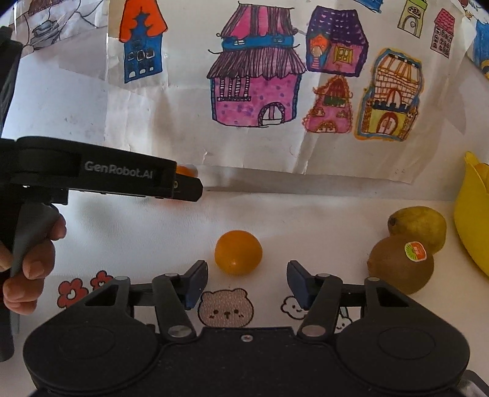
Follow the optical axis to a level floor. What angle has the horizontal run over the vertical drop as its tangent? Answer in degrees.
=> 49°
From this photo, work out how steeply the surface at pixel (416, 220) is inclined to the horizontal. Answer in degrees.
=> 32°
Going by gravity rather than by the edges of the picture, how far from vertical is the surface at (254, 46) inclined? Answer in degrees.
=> 2°
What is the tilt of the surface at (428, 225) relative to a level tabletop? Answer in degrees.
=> 21°
